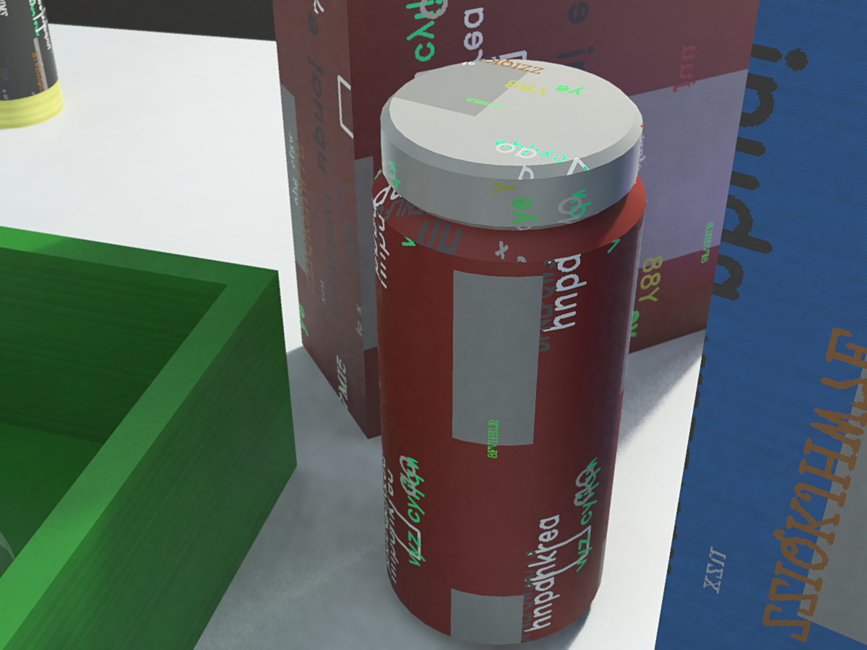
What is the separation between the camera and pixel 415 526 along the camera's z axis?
300mm

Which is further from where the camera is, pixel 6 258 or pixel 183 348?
pixel 6 258

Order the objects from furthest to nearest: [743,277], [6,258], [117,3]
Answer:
[117,3], [6,258], [743,277]

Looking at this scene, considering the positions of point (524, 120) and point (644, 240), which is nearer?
point (524, 120)

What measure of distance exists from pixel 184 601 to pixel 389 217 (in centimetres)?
12.3

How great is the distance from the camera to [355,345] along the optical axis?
372 millimetres

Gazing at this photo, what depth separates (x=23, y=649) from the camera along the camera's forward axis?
0.767 ft

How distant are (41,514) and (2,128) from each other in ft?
0.93

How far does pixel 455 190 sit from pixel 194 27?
63.5 cm

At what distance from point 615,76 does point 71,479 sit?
21.0cm

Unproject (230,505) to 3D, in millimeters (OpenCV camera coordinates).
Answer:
(-57, 50, 328)

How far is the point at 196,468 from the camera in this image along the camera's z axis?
11.87 inches

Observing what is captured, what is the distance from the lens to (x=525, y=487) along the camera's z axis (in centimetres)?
28.0

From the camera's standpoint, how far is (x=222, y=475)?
32.0cm

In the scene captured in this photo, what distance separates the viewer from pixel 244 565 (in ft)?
1.13

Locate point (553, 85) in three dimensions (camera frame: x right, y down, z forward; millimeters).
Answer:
(27, -54, 265)

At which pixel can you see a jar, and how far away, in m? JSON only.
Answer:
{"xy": [503, 339], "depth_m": 0.254}

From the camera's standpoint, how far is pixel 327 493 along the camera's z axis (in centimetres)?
36.8
